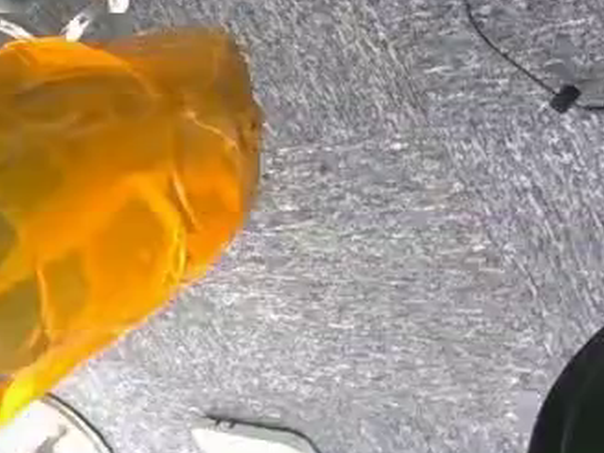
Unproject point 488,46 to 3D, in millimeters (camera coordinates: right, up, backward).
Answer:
(138, 138, -632)

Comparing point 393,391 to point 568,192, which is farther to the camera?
point 393,391

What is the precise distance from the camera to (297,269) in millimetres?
906

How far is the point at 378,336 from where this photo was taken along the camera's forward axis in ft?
3.002

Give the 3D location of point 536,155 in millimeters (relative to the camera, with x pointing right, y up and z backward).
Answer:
(181, 58, -679)

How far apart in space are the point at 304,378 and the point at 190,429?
13.08 inches

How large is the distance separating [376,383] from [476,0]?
50.7 cm

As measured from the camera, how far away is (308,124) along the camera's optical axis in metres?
0.759

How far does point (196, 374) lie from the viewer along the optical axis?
1.163 m

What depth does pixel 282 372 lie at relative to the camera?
3.455ft

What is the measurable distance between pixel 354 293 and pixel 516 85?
1.055 feet

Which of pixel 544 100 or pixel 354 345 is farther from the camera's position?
pixel 354 345

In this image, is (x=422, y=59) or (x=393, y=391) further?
(x=393, y=391)

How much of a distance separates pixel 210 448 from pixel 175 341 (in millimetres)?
232

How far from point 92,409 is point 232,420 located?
35.8cm

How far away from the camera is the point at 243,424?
118.7 cm

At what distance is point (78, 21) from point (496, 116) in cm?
41.7

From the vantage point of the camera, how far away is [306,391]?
105.1cm

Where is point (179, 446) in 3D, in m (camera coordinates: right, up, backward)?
(-0.209, -0.368, -1.344)

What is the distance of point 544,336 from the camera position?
2.655ft

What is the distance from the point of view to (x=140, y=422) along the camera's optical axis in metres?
1.352
